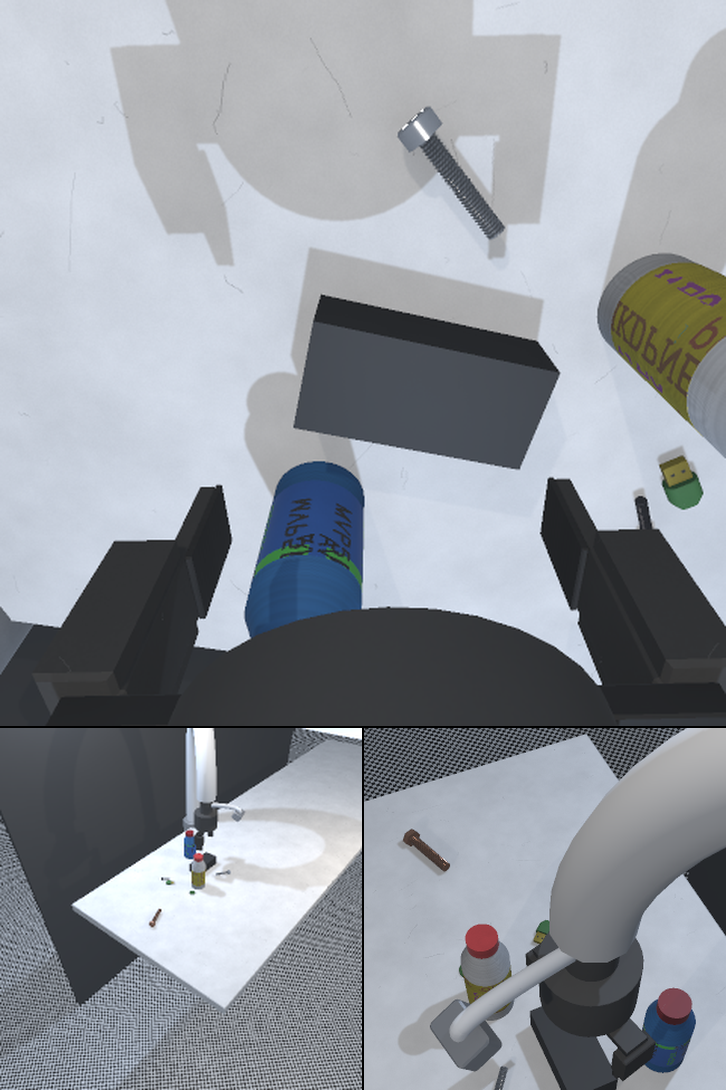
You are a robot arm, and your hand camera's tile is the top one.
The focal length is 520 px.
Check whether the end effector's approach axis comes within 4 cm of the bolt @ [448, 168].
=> No
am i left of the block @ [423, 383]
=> Yes
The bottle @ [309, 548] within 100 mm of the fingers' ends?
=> Yes
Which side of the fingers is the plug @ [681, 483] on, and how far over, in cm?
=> right 14.8
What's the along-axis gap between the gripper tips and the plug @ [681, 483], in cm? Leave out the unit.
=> 8.7
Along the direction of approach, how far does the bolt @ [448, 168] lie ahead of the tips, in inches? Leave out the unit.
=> 3.2
